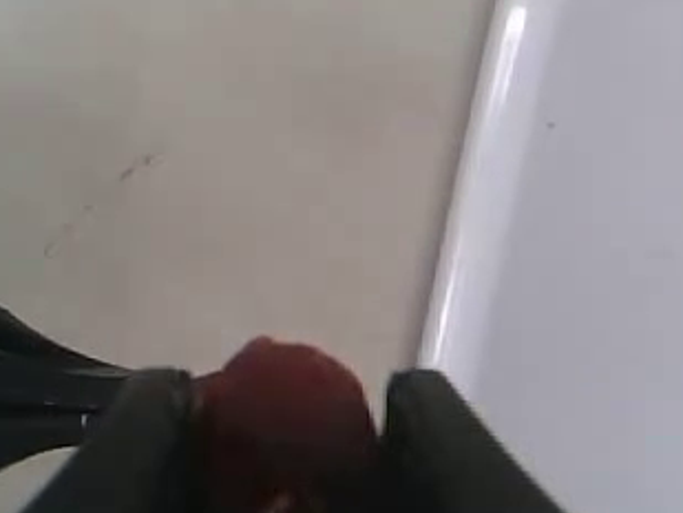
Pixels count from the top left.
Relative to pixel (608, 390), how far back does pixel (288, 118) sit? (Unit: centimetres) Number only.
14.5
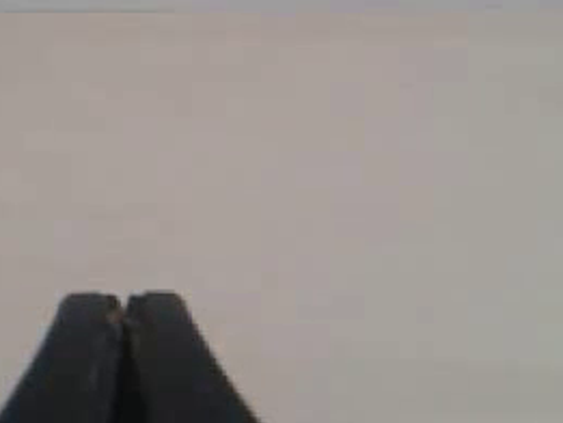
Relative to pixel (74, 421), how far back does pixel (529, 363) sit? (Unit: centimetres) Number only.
34.5
